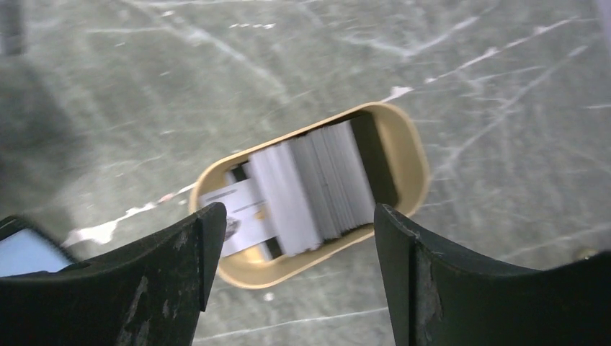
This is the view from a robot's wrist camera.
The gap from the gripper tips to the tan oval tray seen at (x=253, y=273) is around thirteen centimetres.
